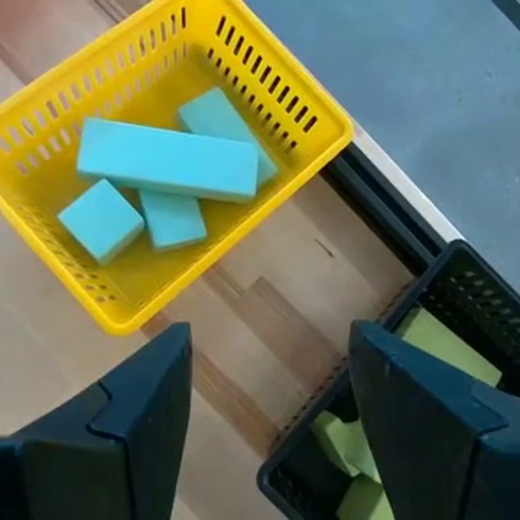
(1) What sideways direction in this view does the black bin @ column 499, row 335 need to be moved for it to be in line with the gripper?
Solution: left
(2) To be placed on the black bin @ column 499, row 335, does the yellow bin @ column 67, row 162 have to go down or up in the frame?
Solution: down
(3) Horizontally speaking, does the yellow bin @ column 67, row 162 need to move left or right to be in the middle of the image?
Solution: right
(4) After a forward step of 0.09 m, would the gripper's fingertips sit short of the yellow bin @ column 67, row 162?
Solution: yes
